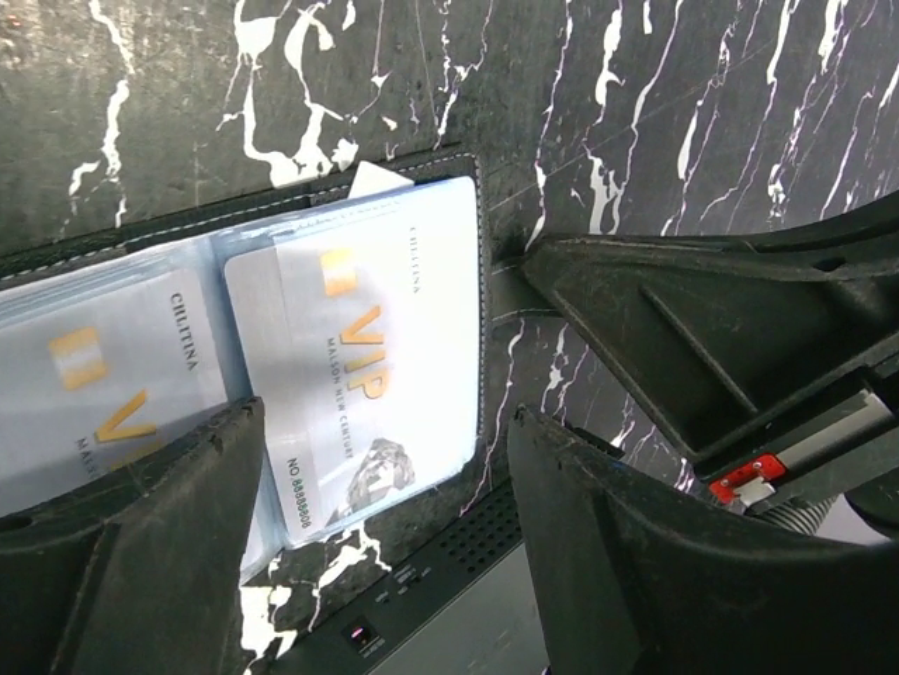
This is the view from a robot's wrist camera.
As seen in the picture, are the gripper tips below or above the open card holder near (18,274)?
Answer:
below
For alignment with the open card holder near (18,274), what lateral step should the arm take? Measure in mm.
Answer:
left by 68
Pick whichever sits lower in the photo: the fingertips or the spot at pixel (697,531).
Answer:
the spot at pixel (697,531)
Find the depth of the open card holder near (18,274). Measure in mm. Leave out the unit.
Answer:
114
